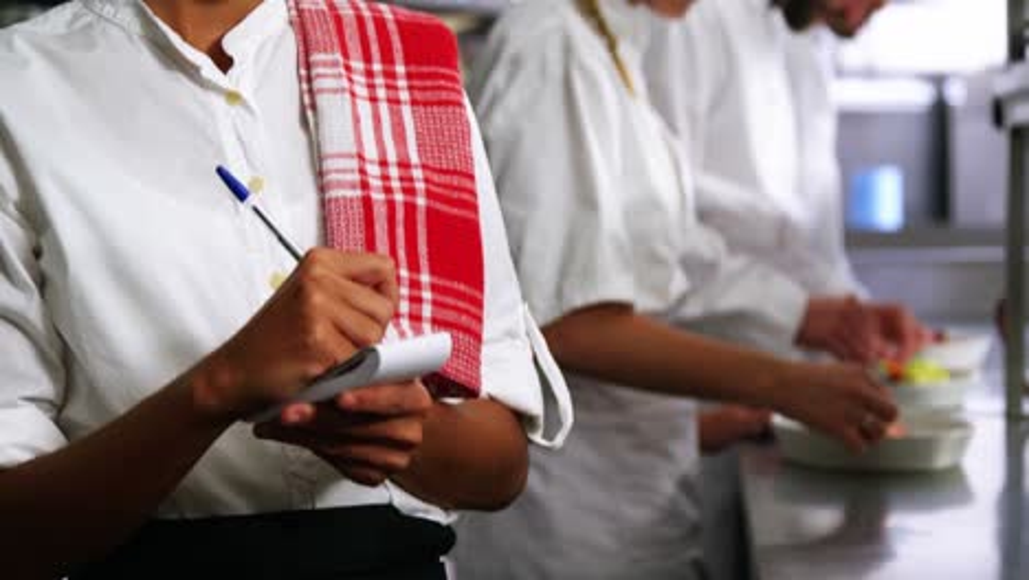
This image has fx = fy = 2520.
Relative to the camera, the rolled-up sleeve located at (515, 330) sits at a depth of 2.21 m.
Between the blue pen and the white bowl located at (887, 453), the one more in the foreground is the blue pen.
A straight line from pixel (456, 425) to the white notepad located at (374, 370) would be 0.34 m long.
The white sleeve cuff located at (530, 385) has a depth from the camera of 2.21 m.
The depth of the white chef jacket located at (819, 165) is 4.31 m.
